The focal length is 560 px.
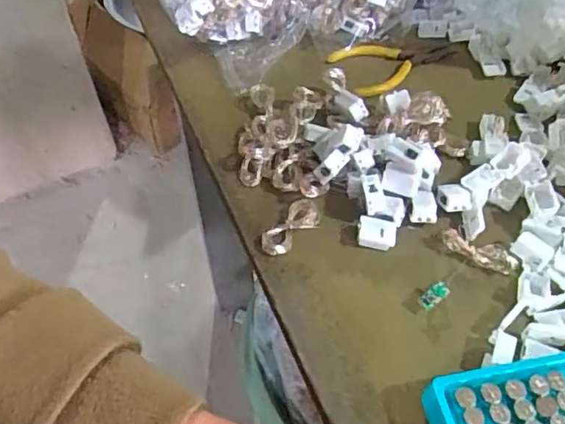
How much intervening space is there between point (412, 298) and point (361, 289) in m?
0.04

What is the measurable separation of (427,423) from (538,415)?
0.205 feet

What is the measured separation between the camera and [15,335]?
258mm

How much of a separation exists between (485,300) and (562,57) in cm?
24.7

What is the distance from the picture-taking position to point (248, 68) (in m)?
0.52

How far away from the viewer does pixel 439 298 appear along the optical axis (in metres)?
0.37

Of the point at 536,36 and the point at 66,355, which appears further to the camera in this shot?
the point at 536,36

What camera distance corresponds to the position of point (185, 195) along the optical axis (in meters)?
1.30

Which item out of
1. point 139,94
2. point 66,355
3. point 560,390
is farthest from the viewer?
point 139,94

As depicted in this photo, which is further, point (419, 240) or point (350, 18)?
point (350, 18)

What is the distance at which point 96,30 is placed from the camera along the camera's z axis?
1.27m

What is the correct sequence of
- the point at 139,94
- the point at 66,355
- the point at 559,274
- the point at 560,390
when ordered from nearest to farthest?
the point at 66,355 → the point at 560,390 → the point at 559,274 → the point at 139,94

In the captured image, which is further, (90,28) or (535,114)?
(90,28)

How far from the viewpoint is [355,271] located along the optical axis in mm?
390

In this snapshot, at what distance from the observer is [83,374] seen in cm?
25.1

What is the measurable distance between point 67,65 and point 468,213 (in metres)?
0.95

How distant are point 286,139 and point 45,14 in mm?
779

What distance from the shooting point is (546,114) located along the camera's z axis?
1.547 ft

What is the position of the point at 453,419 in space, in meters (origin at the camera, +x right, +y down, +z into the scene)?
(0.095, 0.116, 0.310)

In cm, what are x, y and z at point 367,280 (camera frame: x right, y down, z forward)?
(5.9, 4.8, 38.7)

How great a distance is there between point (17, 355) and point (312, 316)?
184 millimetres

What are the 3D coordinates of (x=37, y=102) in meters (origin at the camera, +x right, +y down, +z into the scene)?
(-0.499, -0.224, 1.152)

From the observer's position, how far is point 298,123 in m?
0.44
